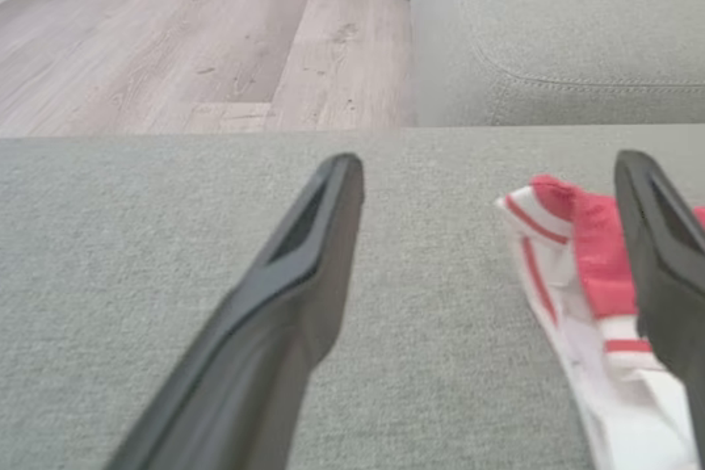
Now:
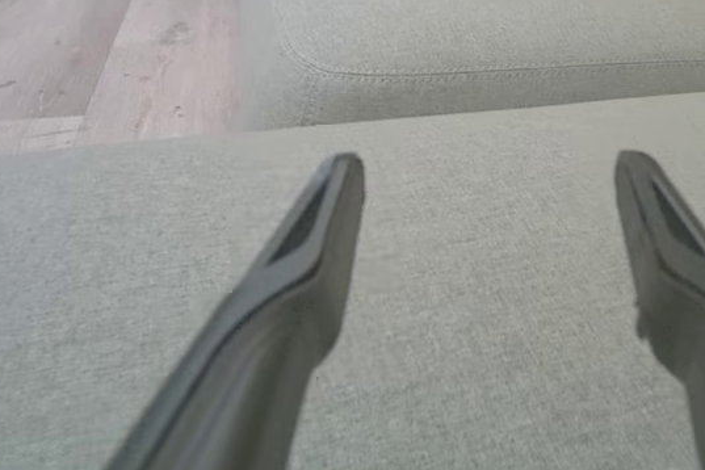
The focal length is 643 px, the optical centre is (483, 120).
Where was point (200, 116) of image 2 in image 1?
[368, 110]
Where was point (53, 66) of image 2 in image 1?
[243, 57]
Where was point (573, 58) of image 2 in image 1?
out of view
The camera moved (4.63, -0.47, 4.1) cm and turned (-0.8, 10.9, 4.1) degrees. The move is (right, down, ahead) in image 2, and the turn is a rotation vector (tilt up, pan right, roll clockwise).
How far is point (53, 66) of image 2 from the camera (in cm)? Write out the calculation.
Same point in image 1: (243, 57)
Lens distortion: too large to triangulate
Depth by eye ≈ 118.4 cm
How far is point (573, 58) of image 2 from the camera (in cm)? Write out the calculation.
Same point in image 1: out of view, so can't triangulate
Depth by eye ≈ 56.6 cm
